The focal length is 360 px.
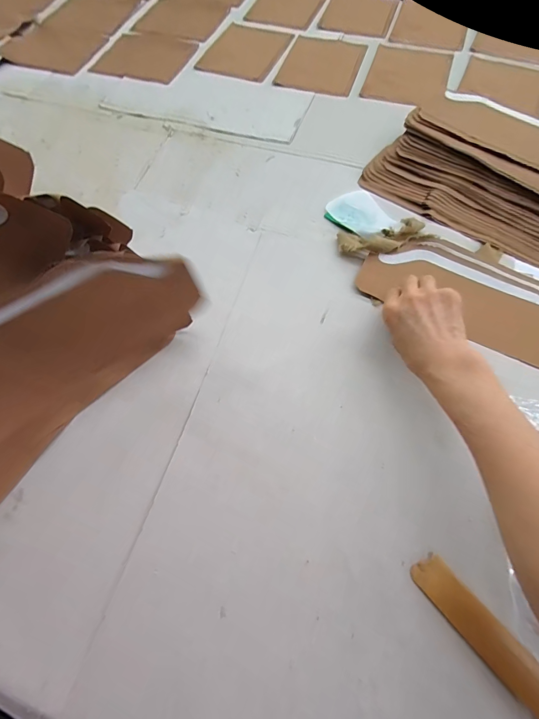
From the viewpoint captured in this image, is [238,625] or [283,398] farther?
[283,398]

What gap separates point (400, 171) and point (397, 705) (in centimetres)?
61.0

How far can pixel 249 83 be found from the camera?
68.4 cm

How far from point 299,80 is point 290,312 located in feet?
1.792

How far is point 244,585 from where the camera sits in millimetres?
312

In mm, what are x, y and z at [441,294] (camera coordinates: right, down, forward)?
(169, -64, 352)

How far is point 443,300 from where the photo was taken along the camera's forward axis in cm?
35.0

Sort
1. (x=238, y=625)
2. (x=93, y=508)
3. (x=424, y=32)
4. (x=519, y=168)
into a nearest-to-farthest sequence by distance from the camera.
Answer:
1. (x=238, y=625)
2. (x=93, y=508)
3. (x=519, y=168)
4. (x=424, y=32)

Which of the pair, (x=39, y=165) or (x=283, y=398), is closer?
(x=283, y=398)

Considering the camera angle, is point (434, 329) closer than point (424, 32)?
Yes

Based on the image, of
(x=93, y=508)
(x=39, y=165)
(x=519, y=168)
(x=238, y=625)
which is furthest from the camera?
(x=39, y=165)

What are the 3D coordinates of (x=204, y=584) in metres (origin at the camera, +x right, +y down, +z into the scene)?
(-0.056, 0.196, 0.313)

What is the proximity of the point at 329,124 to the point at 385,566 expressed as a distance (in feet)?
2.180

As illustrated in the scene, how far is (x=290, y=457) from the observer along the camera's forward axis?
1.181 ft

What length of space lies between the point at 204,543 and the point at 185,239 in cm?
38.0

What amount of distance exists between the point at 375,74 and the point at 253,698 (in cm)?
94.0

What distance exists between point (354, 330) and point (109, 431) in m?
0.294

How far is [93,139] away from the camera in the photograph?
613 mm

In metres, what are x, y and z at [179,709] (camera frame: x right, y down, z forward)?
(-0.069, 0.267, 0.275)

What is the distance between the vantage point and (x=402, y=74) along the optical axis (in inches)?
27.13

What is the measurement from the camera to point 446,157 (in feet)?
1.726

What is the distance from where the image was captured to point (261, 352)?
1.362 ft

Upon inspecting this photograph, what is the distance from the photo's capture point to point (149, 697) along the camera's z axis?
280mm
